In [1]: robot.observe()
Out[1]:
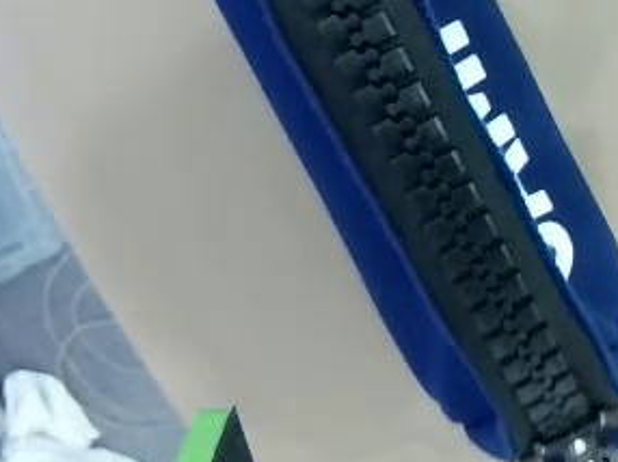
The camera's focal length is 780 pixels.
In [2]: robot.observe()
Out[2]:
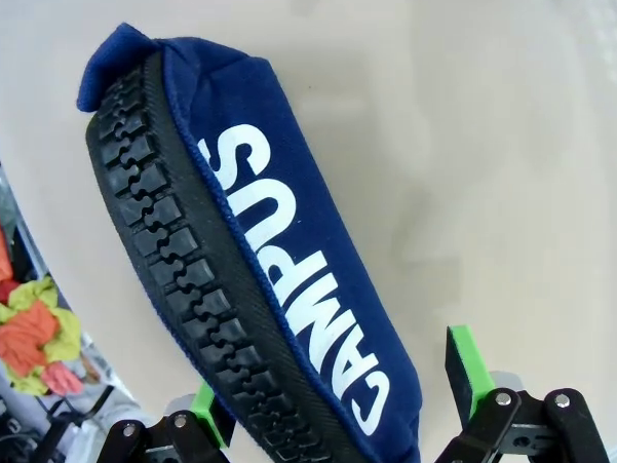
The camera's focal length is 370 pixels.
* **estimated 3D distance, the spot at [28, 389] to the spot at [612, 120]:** 1674 mm
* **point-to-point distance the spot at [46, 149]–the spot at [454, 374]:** 220 mm
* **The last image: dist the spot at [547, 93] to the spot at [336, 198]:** 122 mm
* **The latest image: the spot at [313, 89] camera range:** 156 mm
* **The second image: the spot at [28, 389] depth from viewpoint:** 1045 mm
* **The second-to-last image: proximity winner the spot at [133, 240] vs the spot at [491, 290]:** The spot at [491, 290]
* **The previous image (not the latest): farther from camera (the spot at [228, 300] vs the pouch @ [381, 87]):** The spot at [228, 300]
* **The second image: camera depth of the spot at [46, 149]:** 164 mm
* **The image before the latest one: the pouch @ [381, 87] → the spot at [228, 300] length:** 144 mm
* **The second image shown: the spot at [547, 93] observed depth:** 151 mm
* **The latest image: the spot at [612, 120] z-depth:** 152 mm
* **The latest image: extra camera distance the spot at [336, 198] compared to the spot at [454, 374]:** 54 mm
